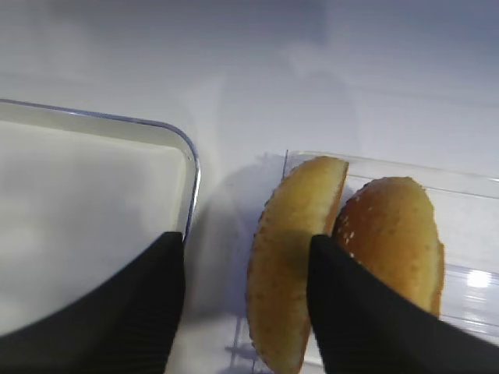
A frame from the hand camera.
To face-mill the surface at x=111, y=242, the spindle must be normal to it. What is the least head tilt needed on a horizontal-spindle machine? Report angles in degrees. Approximately 89°.
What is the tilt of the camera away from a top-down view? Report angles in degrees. Approximately 9°.
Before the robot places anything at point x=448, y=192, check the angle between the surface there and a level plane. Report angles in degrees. Approximately 1°.
